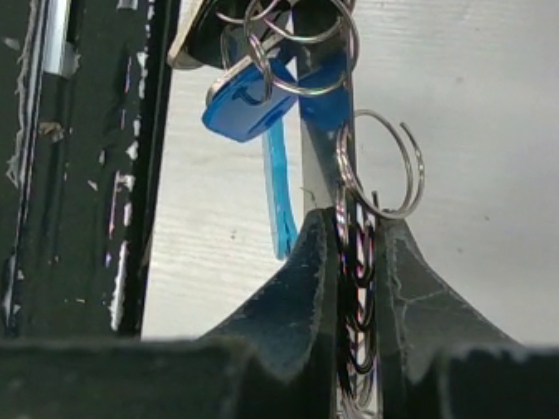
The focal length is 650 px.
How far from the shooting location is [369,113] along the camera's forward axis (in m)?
0.32

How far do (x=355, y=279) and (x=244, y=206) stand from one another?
9.36 inches

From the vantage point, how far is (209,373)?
1.40 inches

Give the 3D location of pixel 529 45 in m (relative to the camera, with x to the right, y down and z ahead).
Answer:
(0.123, -0.081, 0.301)

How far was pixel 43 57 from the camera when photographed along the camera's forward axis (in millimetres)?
362

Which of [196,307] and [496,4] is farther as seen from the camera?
[196,307]

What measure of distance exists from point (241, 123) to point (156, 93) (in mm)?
220

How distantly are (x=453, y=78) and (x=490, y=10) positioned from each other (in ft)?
0.13

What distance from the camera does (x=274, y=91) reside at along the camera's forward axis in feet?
0.42

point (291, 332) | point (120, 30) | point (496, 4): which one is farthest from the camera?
point (120, 30)

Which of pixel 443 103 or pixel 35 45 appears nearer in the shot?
pixel 443 103

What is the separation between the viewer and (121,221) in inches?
14.13

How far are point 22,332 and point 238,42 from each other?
11.62 inches

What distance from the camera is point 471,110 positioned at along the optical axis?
310 mm

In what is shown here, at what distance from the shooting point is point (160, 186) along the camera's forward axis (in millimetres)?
354

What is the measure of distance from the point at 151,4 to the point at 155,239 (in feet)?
0.41

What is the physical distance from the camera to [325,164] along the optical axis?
0.13 m

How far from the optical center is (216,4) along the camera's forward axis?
12.5cm

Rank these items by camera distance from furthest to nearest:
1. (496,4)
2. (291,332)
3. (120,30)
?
1. (120,30)
2. (496,4)
3. (291,332)

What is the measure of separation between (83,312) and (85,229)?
0.144 ft

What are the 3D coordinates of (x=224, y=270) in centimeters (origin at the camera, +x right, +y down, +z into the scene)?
(-2.7, 3.1, 34.8)

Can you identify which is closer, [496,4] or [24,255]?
[496,4]

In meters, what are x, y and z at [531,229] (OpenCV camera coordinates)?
(0.124, 0.010, 0.307)
